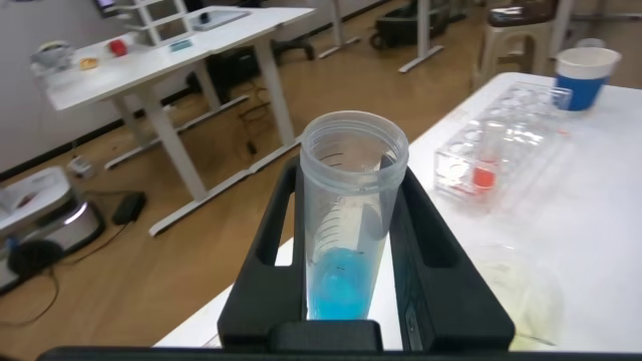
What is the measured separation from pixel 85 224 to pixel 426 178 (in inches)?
68.28

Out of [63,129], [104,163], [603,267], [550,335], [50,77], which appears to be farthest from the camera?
[63,129]

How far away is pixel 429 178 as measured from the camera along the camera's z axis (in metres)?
0.50

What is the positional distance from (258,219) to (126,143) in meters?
1.61

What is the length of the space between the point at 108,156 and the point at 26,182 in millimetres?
741

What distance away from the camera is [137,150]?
7.604ft

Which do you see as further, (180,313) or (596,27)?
(596,27)

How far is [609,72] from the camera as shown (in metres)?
0.50

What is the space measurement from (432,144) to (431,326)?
0.53 meters

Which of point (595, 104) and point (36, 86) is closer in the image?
point (595, 104)

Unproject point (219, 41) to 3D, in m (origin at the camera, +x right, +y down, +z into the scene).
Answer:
(-0.433, -0.620, 1.452)

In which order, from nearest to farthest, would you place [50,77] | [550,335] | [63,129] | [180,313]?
[550,335]
[180,313]
[50,77]
[63,129]

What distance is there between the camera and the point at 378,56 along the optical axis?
2.89 metres

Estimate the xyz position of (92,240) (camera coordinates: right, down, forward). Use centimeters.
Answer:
(-114.5, 31.3, 165.1)

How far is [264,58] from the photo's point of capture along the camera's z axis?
5.365 ft

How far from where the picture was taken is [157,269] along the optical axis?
1419 millimetres

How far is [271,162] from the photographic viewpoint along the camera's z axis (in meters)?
1.89

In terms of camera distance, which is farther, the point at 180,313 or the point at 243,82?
the point at 243,82

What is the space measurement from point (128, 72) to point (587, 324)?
1552mm

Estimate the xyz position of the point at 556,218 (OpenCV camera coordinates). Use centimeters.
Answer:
(29.9, 4.8, 39.9)

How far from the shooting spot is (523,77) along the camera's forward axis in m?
0.68

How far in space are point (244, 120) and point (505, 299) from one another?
2263 mm

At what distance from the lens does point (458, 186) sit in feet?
1.51
